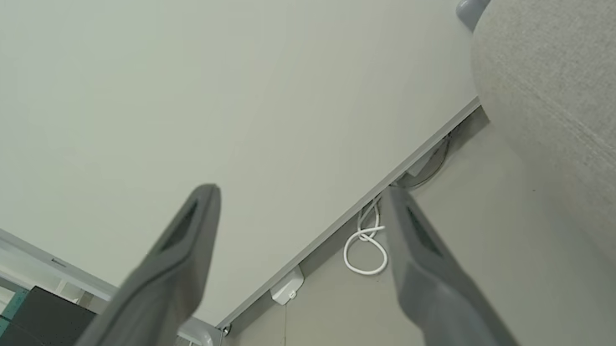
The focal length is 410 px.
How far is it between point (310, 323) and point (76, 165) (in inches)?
23.34

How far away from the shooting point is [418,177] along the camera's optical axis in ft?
2.982

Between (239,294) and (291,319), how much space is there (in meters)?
0.149

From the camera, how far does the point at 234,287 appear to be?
1010 millimetres

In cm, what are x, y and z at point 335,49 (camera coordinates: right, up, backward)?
(4.7, 21.6, -71.4)

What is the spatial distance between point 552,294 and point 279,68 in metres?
0.548

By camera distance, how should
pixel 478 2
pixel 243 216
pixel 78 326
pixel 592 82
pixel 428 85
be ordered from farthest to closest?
pixel 78 326
pixel 243 216
pixel 428 85
pixel 478 2
pixel 592 82

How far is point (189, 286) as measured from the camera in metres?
0.081

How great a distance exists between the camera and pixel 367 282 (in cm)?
84.3

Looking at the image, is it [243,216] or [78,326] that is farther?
[78,326]

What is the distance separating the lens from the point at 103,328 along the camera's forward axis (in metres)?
0.064

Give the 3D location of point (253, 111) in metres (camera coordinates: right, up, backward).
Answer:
(-0.103, 0.115, -0.764)

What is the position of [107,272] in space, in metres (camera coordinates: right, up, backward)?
(-0.476, -0.237, -0.958)

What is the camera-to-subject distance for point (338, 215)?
909 mm

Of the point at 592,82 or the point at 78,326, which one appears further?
the point at 78,326

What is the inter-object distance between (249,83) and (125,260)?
525 millimetres

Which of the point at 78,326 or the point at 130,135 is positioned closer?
the point at 130,135

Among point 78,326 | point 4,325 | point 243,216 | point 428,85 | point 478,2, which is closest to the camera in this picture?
point 478,2

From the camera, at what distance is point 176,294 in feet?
0.250

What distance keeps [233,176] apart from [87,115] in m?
0.291

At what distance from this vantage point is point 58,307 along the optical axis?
2.026 m

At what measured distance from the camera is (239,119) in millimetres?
771

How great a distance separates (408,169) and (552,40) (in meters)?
0.630
